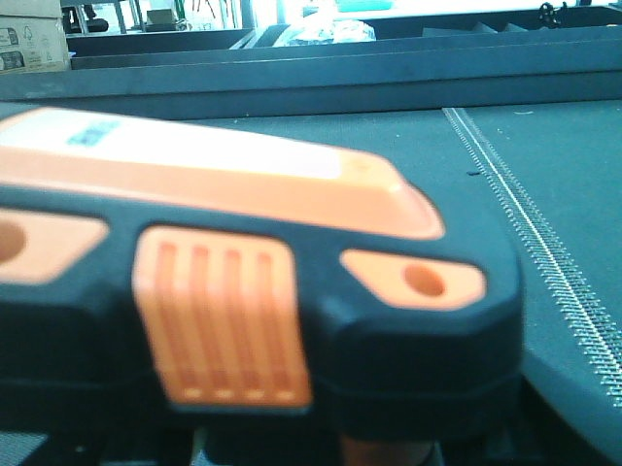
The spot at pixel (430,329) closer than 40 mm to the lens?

No.

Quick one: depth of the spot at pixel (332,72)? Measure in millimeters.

About 670 mm.

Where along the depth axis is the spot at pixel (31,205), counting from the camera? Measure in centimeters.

About 6.7 cm.

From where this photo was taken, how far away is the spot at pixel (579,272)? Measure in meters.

About 0.354 m.

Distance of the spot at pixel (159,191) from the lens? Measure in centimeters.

About 7.2 cm.

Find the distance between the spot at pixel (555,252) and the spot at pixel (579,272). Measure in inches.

About 1.0 in.

